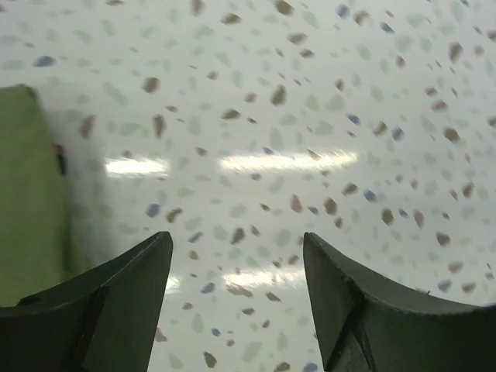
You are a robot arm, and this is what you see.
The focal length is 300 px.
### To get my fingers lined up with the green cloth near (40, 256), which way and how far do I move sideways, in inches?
left 6.5 inches

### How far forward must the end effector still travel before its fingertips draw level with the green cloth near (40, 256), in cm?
4.2 centimetres

